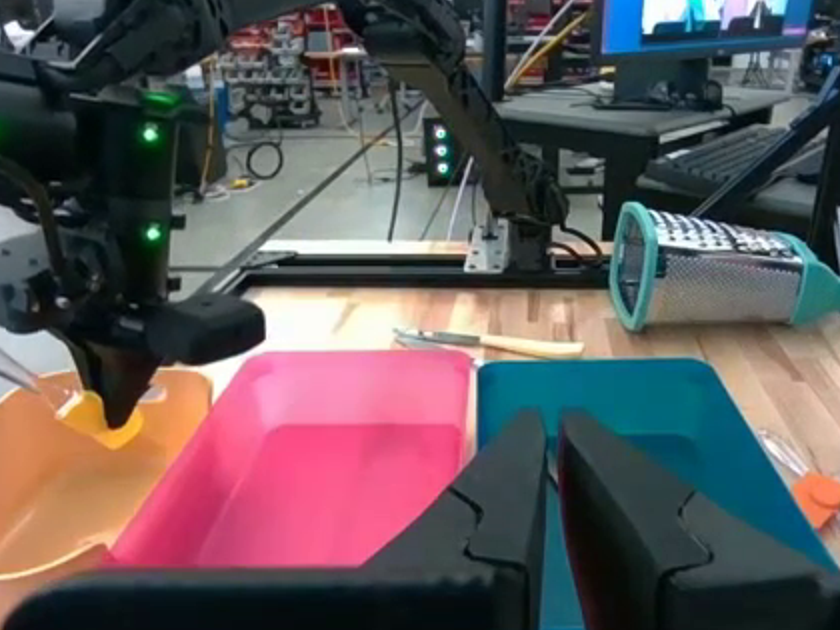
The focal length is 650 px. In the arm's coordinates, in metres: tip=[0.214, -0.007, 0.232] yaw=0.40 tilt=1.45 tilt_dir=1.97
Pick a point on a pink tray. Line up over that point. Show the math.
Pink tray: at (323, 455)
Going straight down, the gripper lands: below the picture
Error right in the picture ≈ -0.147 m
Error up in the picture ≈ 0.310 m
Picture right, in the arm's axes = (cos(yaw), sin(yaw)) = (cos(0.40), sin(0.40)) = (0.921, 0.389)
Picture up, in the arm's axes = (-sin(yaw), cos(yaw)) = (-0.389, 0.921)
Move = error right * picture right + error up * picture up = -0.147 * (0.921, 0.389) + 0.310 * (-0.389, 0.921) = (-0.256, 0.228) m
New position = tip + move = (0.214, -0.007) + (-0.256, 0.228) = (-0.042, 0.221) m
Distance to move = sqrt((-0.256)^2 + 0.228^2) = 0.343 m
Lined up before the move (within 0.02 m)? 0.343 >= 0.02, so no
